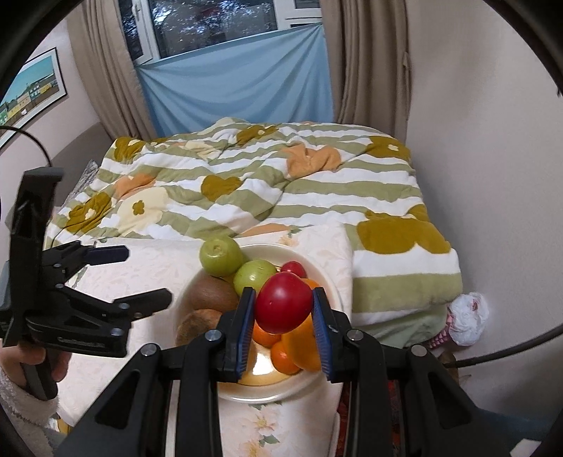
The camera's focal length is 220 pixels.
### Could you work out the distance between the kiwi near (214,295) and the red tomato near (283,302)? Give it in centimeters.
It's about 16.0cm.

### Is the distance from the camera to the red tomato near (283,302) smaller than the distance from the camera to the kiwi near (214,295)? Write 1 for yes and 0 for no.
1

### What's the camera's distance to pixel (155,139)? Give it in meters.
The camera is 1.208m from pixel (155,139).

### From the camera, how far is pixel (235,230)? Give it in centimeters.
Approximately 58.4cm.

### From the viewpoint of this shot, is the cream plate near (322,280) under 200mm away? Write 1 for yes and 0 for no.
0

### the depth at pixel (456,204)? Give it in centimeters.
58.3cm from the camera.

